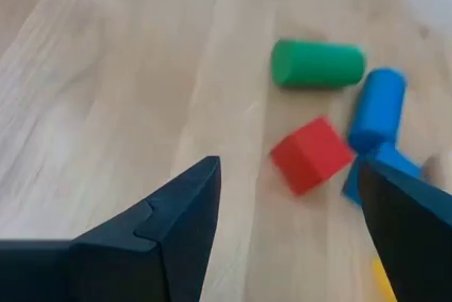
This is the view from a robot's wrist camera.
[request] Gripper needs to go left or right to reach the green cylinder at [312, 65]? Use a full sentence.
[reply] Horizontally, the green cylinder at [312, 65] is offset from the gripper to the right.
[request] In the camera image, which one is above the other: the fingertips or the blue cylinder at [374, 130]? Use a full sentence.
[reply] In the camera image, the blue cylinder at [374, 130] is above the fingertips.
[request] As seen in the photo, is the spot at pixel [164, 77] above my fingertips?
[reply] Yes.
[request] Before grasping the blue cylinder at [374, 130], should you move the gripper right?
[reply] Yes.
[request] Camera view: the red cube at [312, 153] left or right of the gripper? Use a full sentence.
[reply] Relative to the end effector, the red cube at [312, 153] falls on the right.
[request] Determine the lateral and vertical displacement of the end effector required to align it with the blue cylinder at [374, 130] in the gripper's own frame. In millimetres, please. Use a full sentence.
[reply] Move the gripper 61 millimetres to the right and 25 millimetres down.
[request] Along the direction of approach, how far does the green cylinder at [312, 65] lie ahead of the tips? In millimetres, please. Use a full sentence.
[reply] Counting only the direction the gripper points, the green cylinder at [312, 65] is ahead of the jaw tips by 123 millimetres.
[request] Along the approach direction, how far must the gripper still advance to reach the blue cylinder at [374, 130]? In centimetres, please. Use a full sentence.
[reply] Projected onto the approach axis, the distance from the fingertips to the blue cylinder at [374, 130] comes to 10.0 centimetres.
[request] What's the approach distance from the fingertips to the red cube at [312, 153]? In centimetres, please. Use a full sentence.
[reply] The approach-axis offset between the TCP and the red cube at [312, 153] is 6.7 centimetres.
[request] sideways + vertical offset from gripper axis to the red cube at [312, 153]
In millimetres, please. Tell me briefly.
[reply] Move 19 millimetres to the right and 24 millimetres down.
